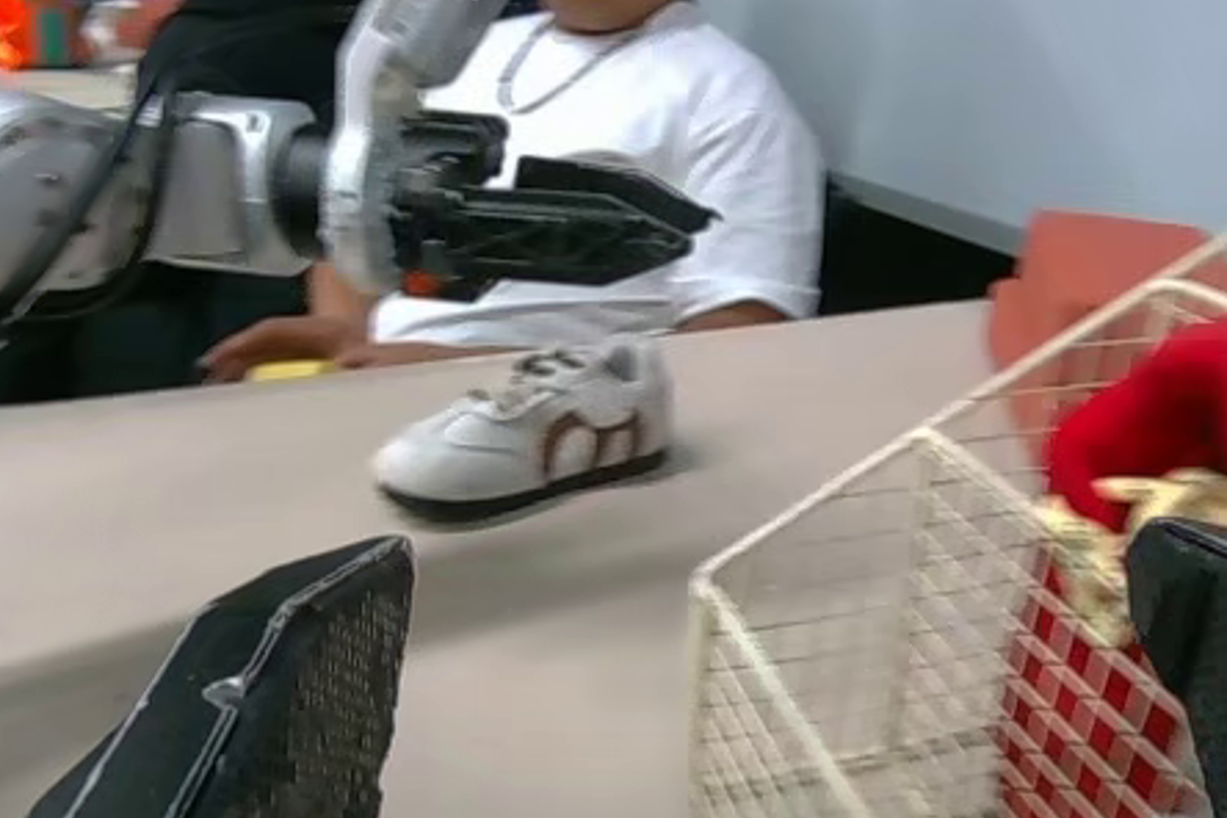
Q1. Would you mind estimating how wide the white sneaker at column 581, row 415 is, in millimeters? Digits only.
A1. 59

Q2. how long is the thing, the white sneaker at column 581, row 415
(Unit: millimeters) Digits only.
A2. 148

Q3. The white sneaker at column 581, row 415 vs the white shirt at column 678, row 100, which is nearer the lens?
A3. white sneaker

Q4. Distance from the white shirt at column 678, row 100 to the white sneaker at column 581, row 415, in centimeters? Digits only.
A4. 55.2

